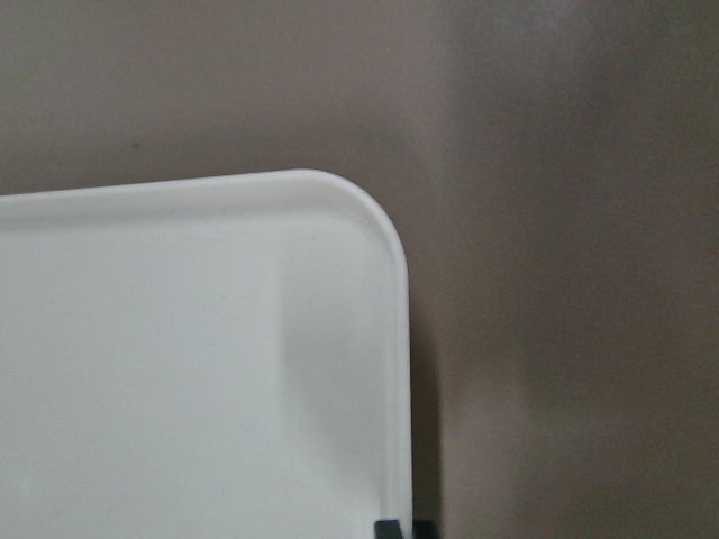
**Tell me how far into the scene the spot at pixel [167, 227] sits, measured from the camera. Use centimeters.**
21.1

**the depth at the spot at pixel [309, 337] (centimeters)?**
19.6

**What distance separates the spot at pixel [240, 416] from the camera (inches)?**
7.8

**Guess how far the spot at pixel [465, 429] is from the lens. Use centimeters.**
20.5

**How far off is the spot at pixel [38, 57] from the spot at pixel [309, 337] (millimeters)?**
236

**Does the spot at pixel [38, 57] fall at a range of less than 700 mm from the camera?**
yes

